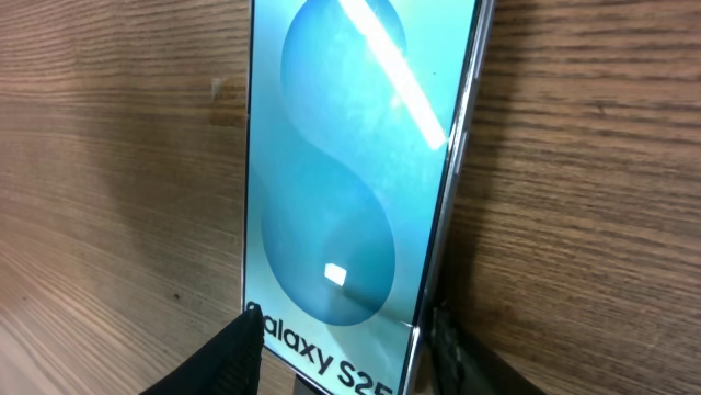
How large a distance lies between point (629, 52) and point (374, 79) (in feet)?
0.167

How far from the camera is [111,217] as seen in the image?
0.190 m

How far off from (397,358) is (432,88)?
2.74 inches

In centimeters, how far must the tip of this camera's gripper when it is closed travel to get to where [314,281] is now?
1.8

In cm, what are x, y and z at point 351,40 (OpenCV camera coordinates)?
(0.1, -3.7, 8.4)

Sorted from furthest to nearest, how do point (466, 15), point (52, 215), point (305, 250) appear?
point (52, 215)
point (305, 250)
point (466, 15)

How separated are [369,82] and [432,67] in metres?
0.015

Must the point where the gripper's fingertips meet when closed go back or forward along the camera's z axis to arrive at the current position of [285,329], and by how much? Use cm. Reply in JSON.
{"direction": "forward", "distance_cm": 2.3}

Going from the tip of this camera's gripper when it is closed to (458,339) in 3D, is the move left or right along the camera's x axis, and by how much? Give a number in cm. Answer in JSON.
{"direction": "right", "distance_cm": 2.4}

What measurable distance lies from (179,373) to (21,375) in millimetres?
449

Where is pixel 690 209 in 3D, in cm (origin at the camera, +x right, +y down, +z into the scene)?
(6.7, 0.2, 6.9)

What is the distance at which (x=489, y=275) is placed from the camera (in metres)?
0.091

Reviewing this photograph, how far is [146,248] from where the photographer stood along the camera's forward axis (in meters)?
0.178

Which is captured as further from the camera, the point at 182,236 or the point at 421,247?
the point at 182,236

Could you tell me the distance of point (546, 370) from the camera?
89 millimetres

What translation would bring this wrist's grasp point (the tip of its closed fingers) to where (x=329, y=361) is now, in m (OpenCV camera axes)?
(-0.005, 0.016, 0.015)

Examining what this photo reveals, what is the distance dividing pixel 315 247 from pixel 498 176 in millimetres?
53

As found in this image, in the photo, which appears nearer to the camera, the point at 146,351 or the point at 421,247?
the point at 421,247

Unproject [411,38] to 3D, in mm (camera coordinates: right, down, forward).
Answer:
(14, -34, 77)

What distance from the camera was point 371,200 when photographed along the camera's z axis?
0.295 feet

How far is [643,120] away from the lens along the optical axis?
70mm

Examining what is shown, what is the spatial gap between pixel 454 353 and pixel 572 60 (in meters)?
0.066

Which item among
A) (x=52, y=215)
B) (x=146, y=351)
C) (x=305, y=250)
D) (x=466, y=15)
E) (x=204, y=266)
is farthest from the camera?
(x=52, y=215)

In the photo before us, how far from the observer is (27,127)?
0.733 feet

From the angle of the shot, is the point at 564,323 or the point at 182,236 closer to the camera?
the point at 564,323

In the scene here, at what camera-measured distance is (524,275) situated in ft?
0.286

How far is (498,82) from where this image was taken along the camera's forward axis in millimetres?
81
